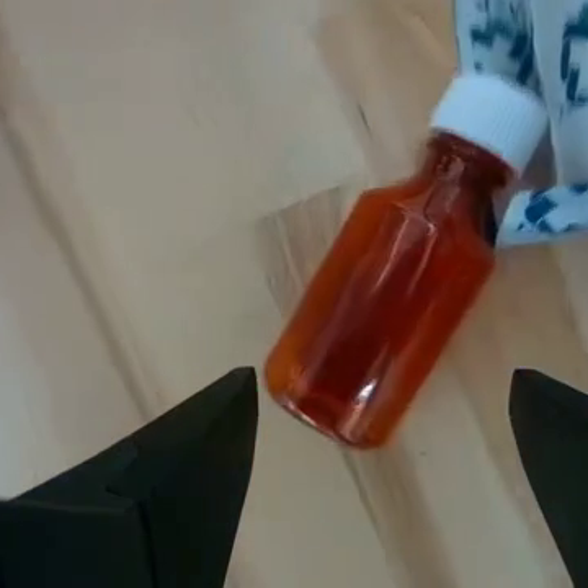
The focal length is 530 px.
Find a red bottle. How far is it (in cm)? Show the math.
Pixel: (392, 319)
Edge pixels: (310, 425), (514, 86)
Size in pixels = sqrt((514 - 310)^2 + (425 - 86)^2) = 396 px
True size ≈ 10.3 cm
Distance from the camera = focal length * true size / size in pixels = 530 * 10.3 / 396 = 13.8 cm
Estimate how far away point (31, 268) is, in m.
0.184
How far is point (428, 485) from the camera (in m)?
0.181
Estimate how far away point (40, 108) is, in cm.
18.0
